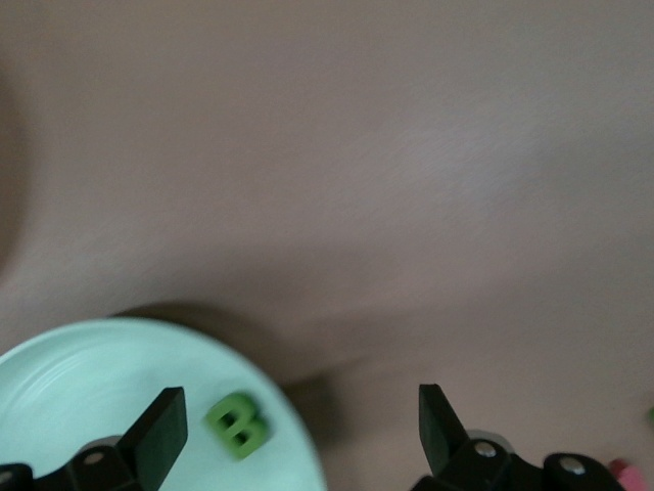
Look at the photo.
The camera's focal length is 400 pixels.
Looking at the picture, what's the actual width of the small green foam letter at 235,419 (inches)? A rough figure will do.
1
